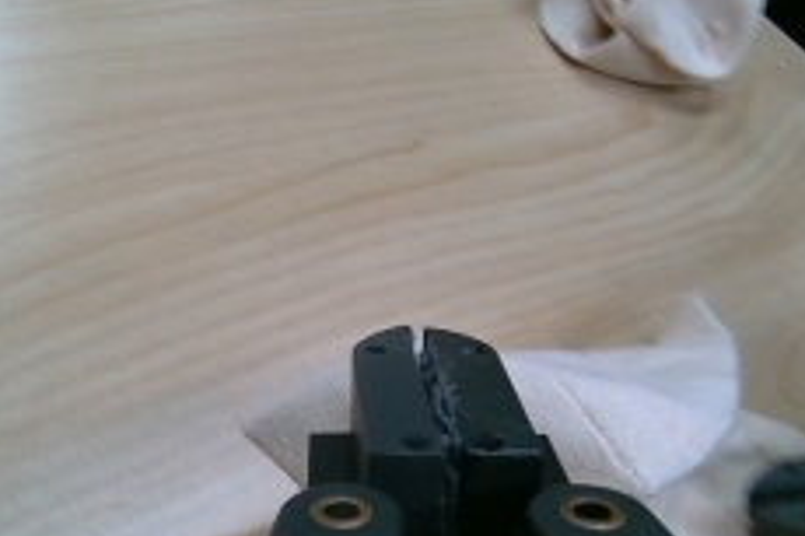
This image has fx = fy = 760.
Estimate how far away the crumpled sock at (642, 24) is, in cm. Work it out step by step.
Physical size ~ 9.2 cm
Edges: (540, 24), (757, 24)
Apparent size = 757 - 540 = 217 px
Depth = focal length * physical size / apparent size = 760 * 9.2 / 217 = 32.2 cm
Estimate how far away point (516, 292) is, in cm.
22.0
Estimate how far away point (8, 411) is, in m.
0.14
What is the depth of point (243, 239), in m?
0.19
